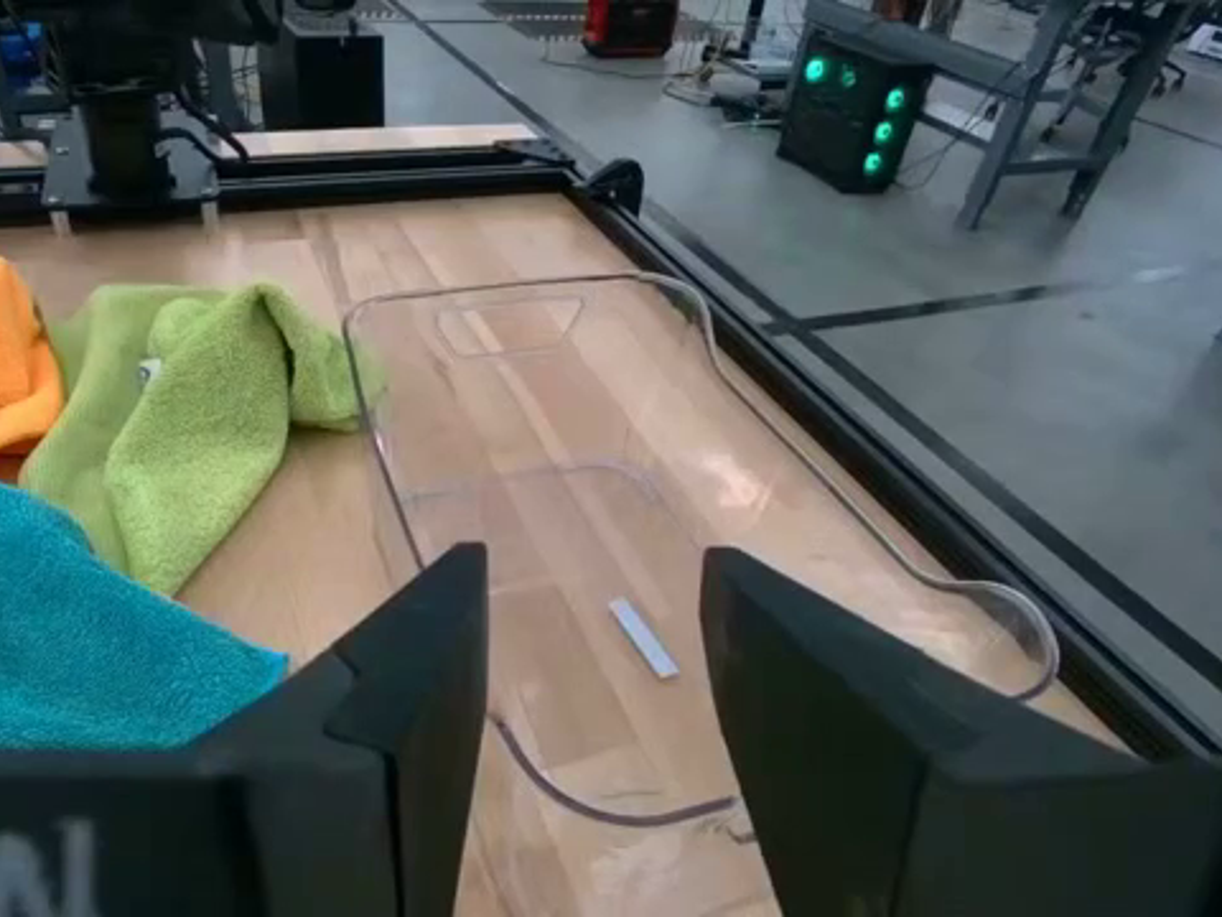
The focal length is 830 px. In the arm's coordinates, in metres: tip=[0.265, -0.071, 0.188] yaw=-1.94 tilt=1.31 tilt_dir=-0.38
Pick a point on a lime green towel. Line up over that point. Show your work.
Lime green towel: pixel (202, 368)
Going straight down, the gripper lands: below the image
Offset right in the image ~ -0.160 m
Offset up in the image ~ 0.280 m
Image right, in the arm's axes = (cos(yaw), sin(yaw)) = (cos(-1.94), sin(-1.94)) = (-0.361, -0.933)
Image up, in the arm's axes = (-sin(yaw), cos(yaw)) = (0.933, -0.361)
Move = offset right * image right + offset up * image up = -0.160 * (-0.361, -0.933) + 0.280 * (0.933, -0.361) = (0.319, 0.048) m
Target = tip + move = (0.265, -0.071) + (0.319, 0.048) = (0.584, -0.023) m
Length of the move = sqrt(0.319**2 + 0.048**2) = 0.323 m
Already lined up (within 0.02 m)? 0.323 >= 0.02, so no
